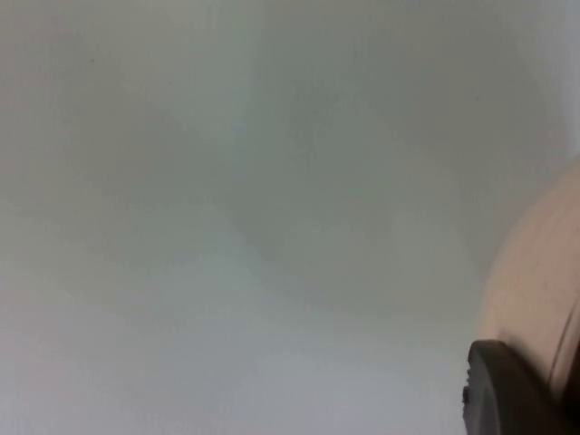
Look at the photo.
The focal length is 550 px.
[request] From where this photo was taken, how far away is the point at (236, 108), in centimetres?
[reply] 21.1 centimetres.
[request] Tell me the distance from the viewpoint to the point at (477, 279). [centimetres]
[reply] 24.1 centimetres.
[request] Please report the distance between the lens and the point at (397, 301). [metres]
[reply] 0.235 metres.
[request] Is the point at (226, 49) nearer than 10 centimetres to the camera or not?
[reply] No.
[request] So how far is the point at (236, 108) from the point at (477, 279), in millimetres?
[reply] 125 millimetres.
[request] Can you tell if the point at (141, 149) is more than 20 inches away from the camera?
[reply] No.
